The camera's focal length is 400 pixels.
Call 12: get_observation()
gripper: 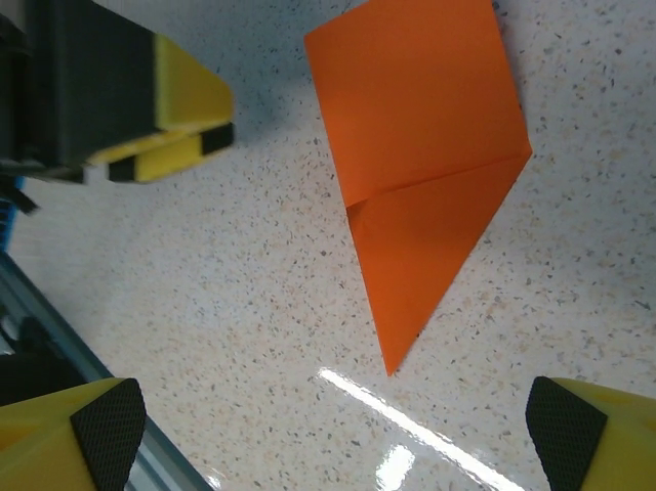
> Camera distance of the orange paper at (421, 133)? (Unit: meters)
0.204 m
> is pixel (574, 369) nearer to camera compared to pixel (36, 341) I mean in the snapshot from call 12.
yes
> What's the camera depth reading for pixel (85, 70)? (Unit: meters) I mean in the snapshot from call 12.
0.142 m
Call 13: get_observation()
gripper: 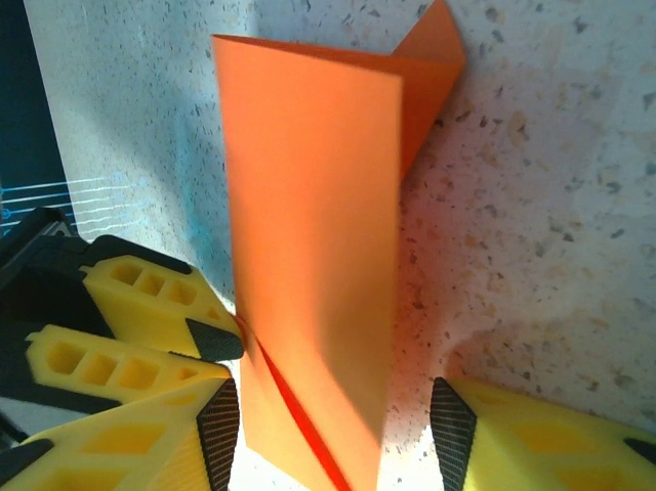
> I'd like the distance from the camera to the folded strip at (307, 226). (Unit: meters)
0.105 m
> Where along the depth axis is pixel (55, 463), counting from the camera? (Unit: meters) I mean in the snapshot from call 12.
0.065 m
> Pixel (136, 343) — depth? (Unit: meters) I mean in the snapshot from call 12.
0.364 m
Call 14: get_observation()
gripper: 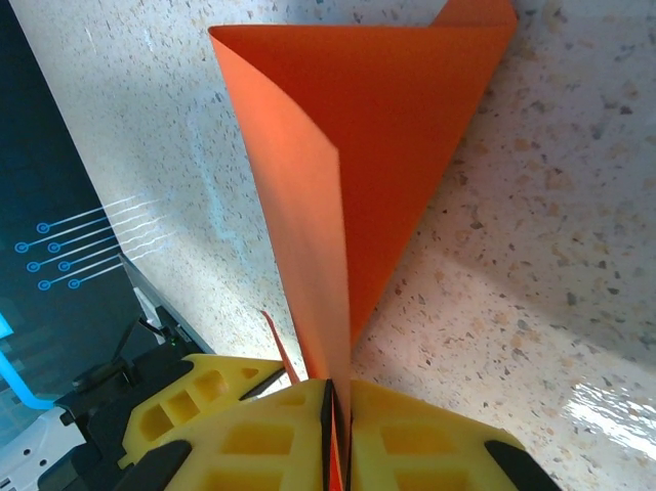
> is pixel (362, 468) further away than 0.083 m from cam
no
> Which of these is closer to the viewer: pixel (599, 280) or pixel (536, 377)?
pixel (599, 280)
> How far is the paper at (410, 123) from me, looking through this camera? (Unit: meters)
0.075 m
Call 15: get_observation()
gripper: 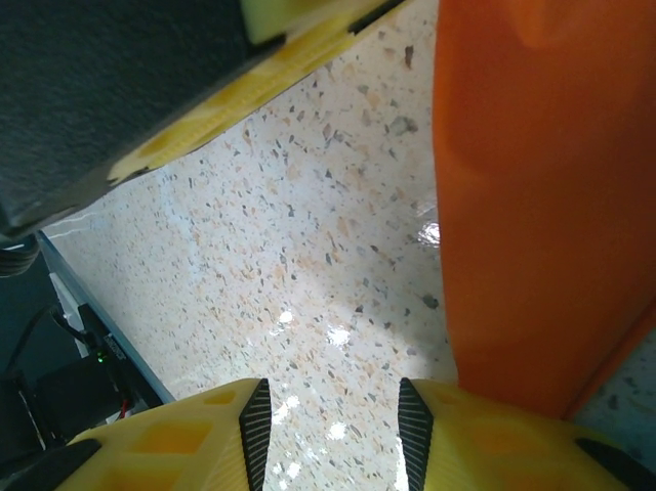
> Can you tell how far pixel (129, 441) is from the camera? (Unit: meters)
0.063 m
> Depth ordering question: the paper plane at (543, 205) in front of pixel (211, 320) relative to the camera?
yes
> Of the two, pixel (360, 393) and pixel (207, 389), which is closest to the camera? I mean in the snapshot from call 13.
pixel (207, 389)
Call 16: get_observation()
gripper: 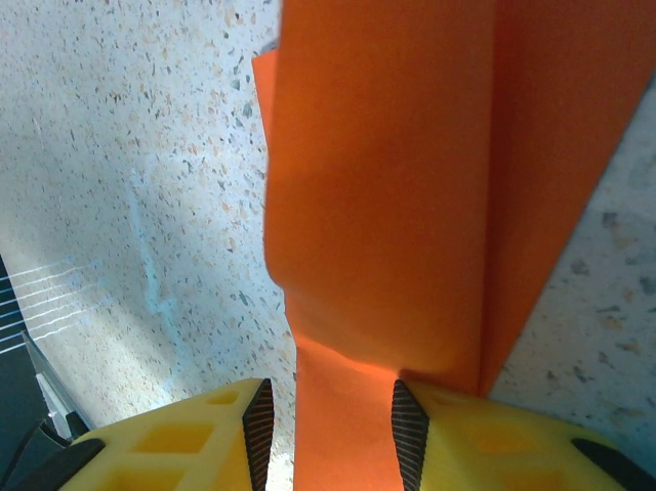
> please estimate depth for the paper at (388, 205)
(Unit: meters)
0.077 m
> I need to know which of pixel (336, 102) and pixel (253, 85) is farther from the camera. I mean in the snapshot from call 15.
pixel (336, 102)
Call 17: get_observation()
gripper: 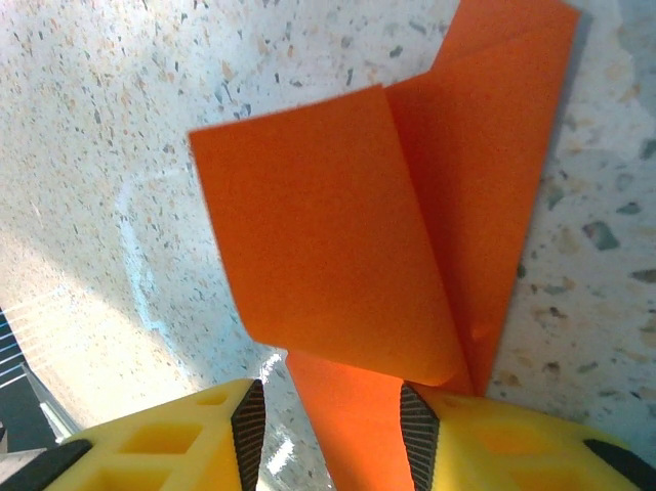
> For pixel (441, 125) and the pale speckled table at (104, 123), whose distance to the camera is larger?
the pale speckled table at (104, 123)
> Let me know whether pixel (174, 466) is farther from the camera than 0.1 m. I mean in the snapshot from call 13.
no
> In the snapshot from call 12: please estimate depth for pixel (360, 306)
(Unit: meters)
0.231 m
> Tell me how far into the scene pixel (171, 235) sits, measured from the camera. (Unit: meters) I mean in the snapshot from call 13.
0.244 m
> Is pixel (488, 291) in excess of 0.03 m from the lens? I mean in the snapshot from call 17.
yes
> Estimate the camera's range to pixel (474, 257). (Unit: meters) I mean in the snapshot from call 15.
0.073 m
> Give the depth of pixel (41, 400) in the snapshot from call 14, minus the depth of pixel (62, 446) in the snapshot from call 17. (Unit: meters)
0.665 m
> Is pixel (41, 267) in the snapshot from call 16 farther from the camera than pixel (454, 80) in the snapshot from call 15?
yes
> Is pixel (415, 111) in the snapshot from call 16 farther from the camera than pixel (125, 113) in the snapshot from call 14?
no
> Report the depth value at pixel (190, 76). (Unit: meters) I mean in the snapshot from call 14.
0.188 m
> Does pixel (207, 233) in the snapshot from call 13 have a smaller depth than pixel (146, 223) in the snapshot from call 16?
no
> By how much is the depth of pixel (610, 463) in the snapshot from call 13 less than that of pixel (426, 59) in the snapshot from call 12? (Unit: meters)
0.144 m
